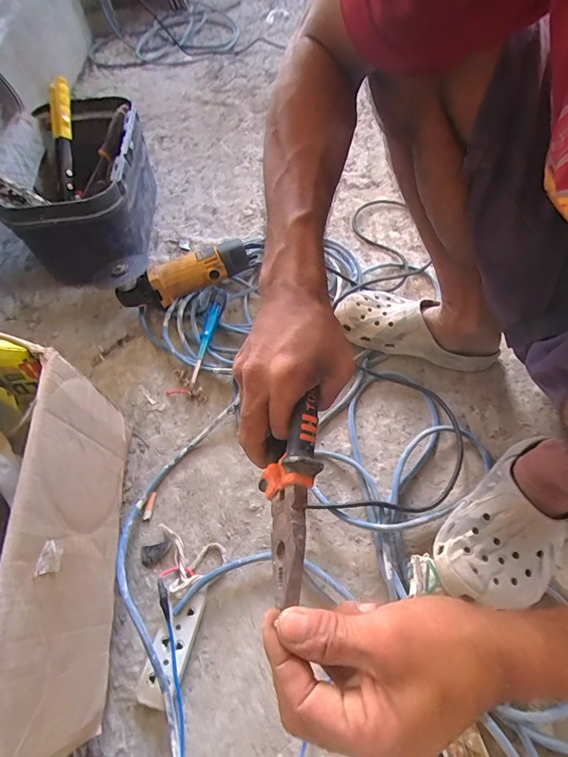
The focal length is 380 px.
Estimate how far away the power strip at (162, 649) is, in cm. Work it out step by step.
Edge pixels: (201, 591), (157, 711)
True size ~ 14.3 cm
Apparent size = sqrt((201 - 157)**2 + (711 - 591)**2) = 128 px
Distance from the camera = focal length * true size / apparent size = 380 * 14.3 / 128 = 42.5 cm
